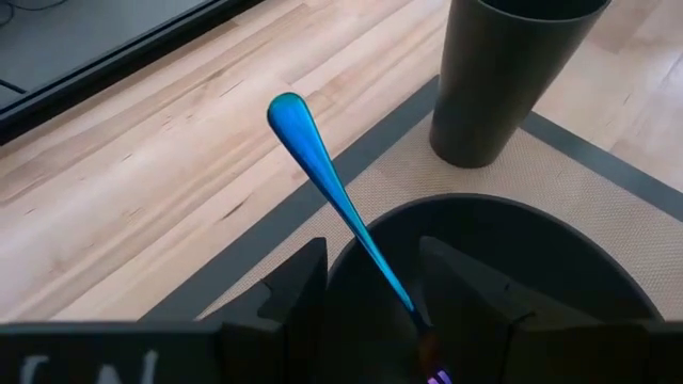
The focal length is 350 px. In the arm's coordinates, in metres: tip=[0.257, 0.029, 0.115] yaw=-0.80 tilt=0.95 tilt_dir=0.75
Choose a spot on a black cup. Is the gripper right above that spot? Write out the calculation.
Black cup: pixel (513, 37)
Where the gripper would land: (359, 325)
Offset right in the image ≈ 0.074 m
Offset up in the image ≈ 0.115 m
Image right, in the arm's axes = (cos(yaw), sin(yaw)) = (cos(-0.80), sin(-0.80)) = (0.697, -0.717)
Image up, in the arm's axes = (-sin(yaw), cos(yaw)) = (0.717, 0.697)
Move = offset right · image right + offset up · image up = 0.074 · (0.697, -0.717) + 0.115 · (0.717, 0.697) = (0.134, 0.027) m
Goal = tip + move = (0.257, 0.029) + (0.134, 0.027) = (0.391, 0.056) m
Length of the move = √(0.134² + 0.027²) = 0.137 m
Lined up (within 0.02 m)? 0.137 ≥ 0.02, so no
